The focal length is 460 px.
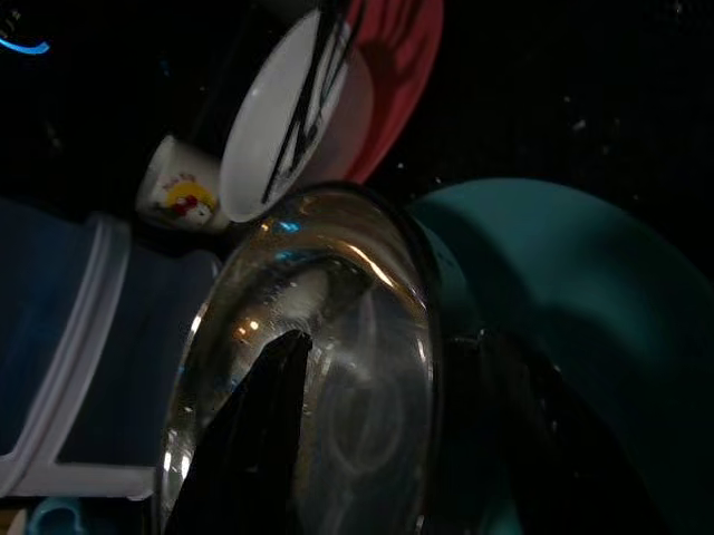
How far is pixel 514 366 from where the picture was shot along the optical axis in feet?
0.289

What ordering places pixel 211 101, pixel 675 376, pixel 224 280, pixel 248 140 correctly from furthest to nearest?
pixel 211 101 → pixel 248 140 → pixel 224 280 → pixel 675 376

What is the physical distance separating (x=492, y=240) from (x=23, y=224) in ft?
1.181

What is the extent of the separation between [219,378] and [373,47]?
0.243 meters

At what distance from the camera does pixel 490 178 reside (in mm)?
209

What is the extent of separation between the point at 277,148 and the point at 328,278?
0.188 metres

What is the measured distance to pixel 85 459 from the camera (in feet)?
1.057

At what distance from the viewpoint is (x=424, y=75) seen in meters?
0.251

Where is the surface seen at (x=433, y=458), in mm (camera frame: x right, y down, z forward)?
(15, 37, 88)

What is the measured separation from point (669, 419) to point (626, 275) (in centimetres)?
4.3

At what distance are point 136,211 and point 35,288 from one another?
0.416 ft

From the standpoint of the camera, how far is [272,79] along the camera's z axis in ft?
1.129

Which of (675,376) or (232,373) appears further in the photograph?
(232,373)

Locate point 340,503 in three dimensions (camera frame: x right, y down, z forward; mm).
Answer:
(-6, 83, 158)

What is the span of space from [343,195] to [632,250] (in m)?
0.097

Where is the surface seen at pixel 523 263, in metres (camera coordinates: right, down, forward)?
(0.062, -0.001, 0.170)

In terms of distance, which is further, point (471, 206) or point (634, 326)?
point (471, 206)

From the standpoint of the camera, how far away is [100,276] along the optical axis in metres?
0.310

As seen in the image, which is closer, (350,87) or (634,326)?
(634,326)

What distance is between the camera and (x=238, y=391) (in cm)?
8.3

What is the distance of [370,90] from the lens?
27.9 centimetres

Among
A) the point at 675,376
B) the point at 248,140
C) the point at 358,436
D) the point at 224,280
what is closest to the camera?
the point at 675,376

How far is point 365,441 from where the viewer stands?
0.518ft
